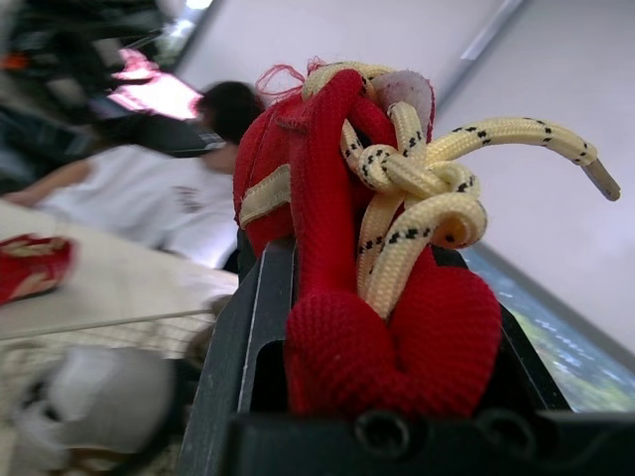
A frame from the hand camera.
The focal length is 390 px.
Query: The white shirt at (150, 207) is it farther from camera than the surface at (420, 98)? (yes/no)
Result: Yes
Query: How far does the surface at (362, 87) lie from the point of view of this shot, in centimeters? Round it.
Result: 8 centimeters
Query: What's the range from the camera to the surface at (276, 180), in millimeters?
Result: 91 millimeters
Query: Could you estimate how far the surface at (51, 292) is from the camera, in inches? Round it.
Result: 19 inches
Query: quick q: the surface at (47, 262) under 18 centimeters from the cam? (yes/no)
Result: No
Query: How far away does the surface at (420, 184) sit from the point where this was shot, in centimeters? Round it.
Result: 6 centimeters
